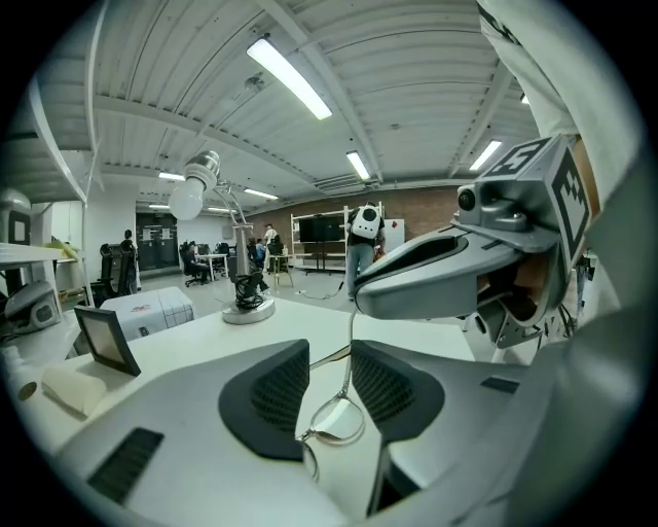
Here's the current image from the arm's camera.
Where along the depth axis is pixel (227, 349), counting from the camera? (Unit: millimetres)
Depth: 239 mm.
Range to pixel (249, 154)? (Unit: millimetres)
Its depth is about 2391 mm.
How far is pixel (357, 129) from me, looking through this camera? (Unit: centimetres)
Somewhere near 187.9 cm.
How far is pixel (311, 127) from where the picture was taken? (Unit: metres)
Its depth is about 2.076 m.
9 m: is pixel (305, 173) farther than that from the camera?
no
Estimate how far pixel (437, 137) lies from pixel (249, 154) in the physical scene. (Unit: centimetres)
My estimate is 351.4 cm.
